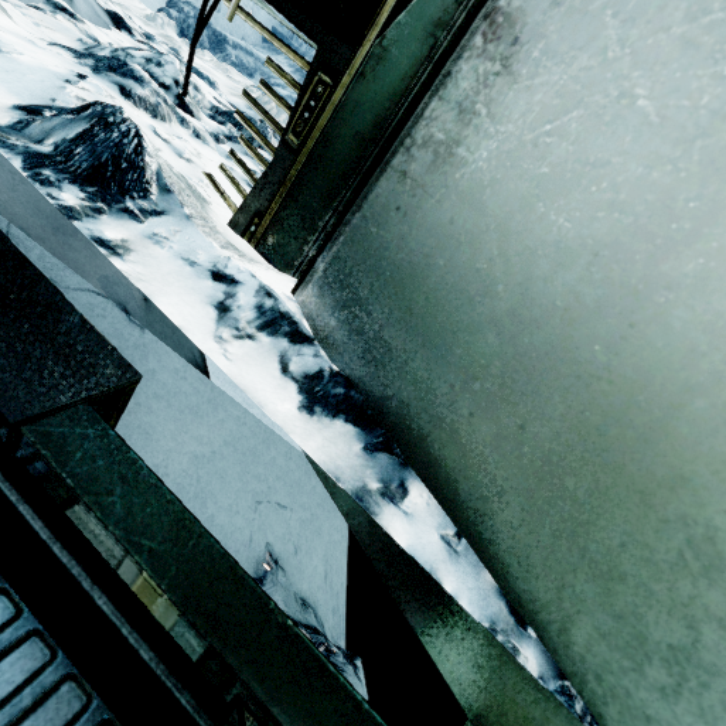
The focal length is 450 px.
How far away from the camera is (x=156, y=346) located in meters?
1.84

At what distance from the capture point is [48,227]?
2.02 metres

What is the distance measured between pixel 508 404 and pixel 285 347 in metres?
0.54

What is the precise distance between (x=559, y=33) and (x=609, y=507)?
0.85 metres

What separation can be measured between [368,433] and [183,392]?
3.85ft

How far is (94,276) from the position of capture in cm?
220

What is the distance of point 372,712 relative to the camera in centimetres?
85

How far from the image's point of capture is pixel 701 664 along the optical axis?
726 millimetres

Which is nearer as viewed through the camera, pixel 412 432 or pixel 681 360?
pixel 681 360

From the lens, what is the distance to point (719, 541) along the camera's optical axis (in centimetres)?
71

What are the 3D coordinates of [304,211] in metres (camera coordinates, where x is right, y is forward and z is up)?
(-0.18, 1.33, 0.46)

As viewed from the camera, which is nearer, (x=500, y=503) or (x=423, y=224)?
(x=500, y=503)

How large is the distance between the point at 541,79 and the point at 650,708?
42.8 inches

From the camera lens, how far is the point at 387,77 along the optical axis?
114 centimetres

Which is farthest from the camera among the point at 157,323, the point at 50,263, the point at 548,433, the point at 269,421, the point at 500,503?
the point at 269,421

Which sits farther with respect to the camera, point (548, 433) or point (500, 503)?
point (500, 503)

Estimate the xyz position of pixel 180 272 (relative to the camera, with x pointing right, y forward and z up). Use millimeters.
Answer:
(-442, 1071, 220)

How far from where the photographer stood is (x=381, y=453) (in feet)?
3.33

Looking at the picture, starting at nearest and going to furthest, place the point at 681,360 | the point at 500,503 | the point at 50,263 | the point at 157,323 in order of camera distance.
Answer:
1. the point at 681,360
2. the point at 500,503
3. the point at 50,263
4. the point at 157,323

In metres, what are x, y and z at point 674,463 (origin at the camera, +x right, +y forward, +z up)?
(0.49, 0.73, -0.16)

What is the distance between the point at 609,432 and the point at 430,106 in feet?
2.47

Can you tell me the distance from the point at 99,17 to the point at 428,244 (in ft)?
15.2

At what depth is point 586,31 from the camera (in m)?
0.78
